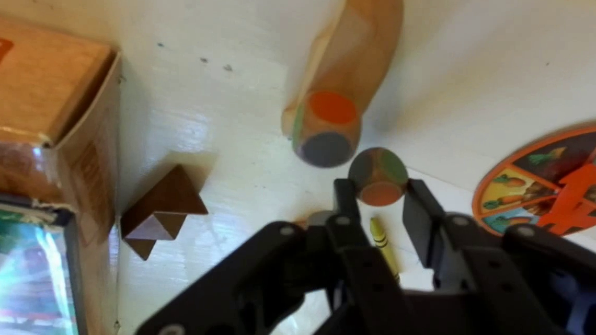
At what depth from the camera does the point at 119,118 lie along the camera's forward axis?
0.550 feet

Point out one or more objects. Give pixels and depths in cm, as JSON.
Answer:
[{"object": "curved block", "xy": [375, 37], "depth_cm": 11.3}, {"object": "small block", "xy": [378, 169], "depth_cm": 15.5}, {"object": "box", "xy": [33, 74], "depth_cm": 11.7}]

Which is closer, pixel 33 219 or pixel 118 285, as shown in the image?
pixel 33 219

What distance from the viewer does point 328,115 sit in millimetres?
115

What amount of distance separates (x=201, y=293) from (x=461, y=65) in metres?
0.12

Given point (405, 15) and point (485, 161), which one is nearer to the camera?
point (405, 15)

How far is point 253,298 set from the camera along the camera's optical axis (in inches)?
3.88

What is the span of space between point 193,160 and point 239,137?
1.15 inches

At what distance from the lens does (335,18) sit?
113 millimetres

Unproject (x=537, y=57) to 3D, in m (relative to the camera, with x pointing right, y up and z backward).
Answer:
(0.091, 0.042, -0.143)

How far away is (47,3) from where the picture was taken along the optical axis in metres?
0.13

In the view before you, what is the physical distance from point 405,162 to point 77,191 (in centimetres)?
14.0

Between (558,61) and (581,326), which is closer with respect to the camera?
(581,326)

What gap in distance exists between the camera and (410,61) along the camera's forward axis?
145 millimetres

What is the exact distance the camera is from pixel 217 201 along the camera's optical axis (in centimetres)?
21.3

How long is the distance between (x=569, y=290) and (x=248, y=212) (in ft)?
0.51

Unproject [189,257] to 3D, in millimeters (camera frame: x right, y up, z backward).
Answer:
(-73, -61, -260)

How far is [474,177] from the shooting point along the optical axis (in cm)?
19.3
